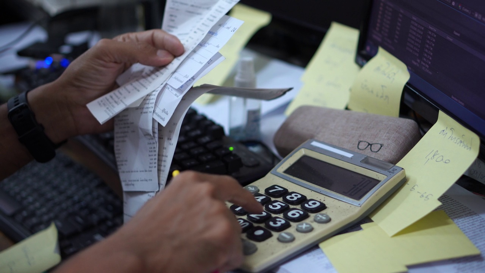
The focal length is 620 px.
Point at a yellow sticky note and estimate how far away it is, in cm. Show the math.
Location: (428, 173)
Opposite edges: (385, 231), (464, 127)
Span in the image = √((464 − 385)² + (231 − 127)²) = 131 px
True span ≈ 11.2 cm
Depth = focal length × true span ÷ span in the image = 620 × 11.2 ÷ 131 = 53.0 cm
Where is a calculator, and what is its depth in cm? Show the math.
Location: (311, 200)
Opposite edges: (243, 241), (382, 161)
Span in the image = √((382 − 243)² + (241 − 161)²) = 160 px
True span ≈ 14.1 cm
Depth = focal length × true span ÷ span in the image = 620 × 14.1 ÷ 160 = 54.6 cm
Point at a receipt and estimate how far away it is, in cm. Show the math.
Location: (136, 148)
Opposite edges: (135, 108), (138, 190)
Span in the image = √((138 − 135)² + (190 − 108)²) = 82 px
True span ≈ 8.6 cm
Depth = focal length × true span ÷ span in the image = 620 × 8.6 ÷ 82 = 65.0 cm
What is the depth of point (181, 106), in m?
0.601
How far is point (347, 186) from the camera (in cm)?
55.4
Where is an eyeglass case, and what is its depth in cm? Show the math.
Location: (348, 131)
Opposite edges: (280, 127), (420, 137)
Span in the image = √((420 − 280)² + (137 − 127)²) = 140 px
True span ≈ 14.2 cm
Depth = focal length × true span ÷ span in the image = 620 × 14.2 ÷ 140 = 62.9 cm
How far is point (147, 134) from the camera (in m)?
0.630
